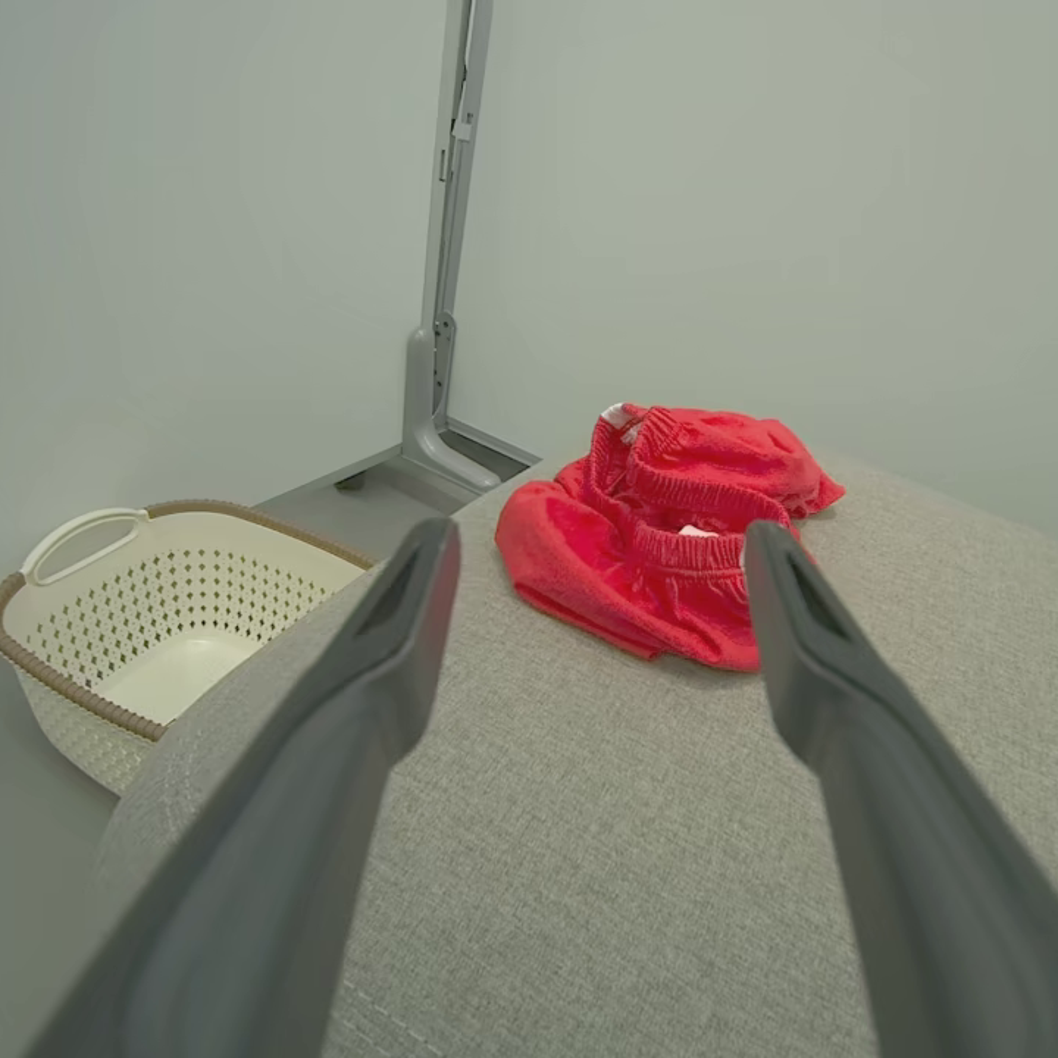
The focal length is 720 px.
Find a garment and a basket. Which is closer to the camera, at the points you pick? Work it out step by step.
Garment: at (651, 544), depth ≈ 31.0 cm
Basket: at (155, 619), depth ≈ 69.4 cm
Compare the depths: 31.0 < 69.4
Closer: garment
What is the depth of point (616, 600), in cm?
29.7
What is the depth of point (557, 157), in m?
0.89
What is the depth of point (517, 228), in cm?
95.3
